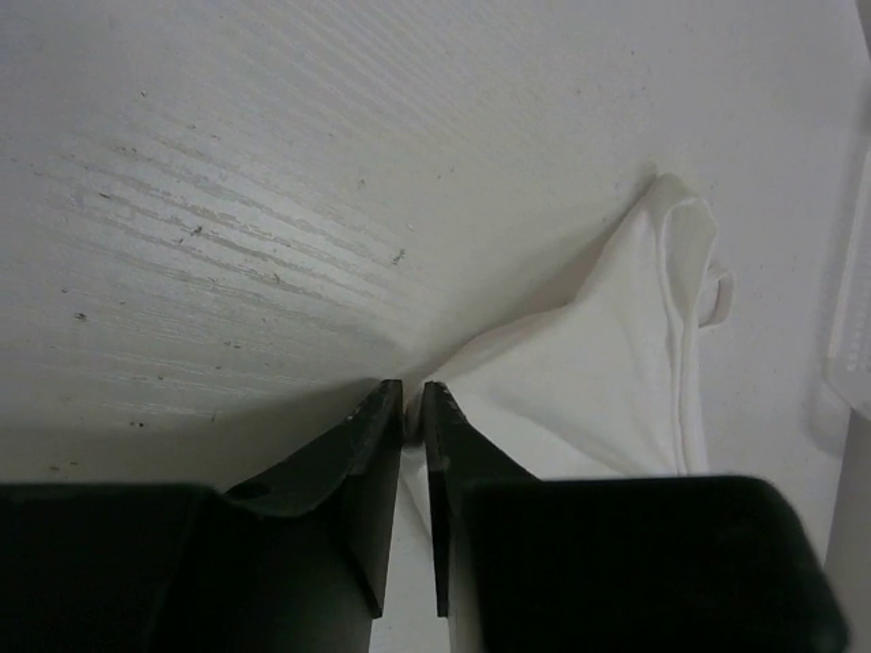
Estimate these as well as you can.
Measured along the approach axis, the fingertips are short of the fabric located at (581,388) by 0.04 m.
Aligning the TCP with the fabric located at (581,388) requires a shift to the right.
